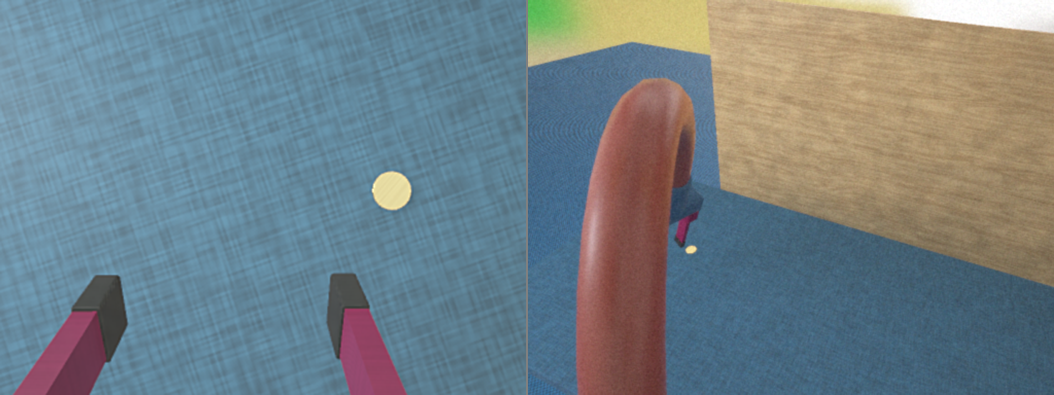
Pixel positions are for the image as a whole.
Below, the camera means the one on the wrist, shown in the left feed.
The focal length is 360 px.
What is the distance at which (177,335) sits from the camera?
20.1 cm

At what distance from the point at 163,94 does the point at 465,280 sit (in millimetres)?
198

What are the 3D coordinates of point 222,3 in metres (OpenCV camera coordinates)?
(-0.023, -0.109, 0.204)

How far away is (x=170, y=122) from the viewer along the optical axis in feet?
0.667

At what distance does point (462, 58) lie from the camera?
0.204 m

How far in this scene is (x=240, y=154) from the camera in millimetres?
203

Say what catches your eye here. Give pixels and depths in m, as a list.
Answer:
- coin (391, 190): 0.200 m

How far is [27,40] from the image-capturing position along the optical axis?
8.03 inches

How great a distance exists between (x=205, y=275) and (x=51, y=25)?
0.538 ft

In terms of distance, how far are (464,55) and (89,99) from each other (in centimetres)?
21.1

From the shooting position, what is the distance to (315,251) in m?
0.202

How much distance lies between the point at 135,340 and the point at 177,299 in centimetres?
3.3

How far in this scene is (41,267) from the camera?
0.202 metres

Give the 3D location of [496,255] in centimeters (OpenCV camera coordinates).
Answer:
(13.0, 3.2, 20.2)

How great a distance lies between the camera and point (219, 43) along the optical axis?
20.4 centimetres
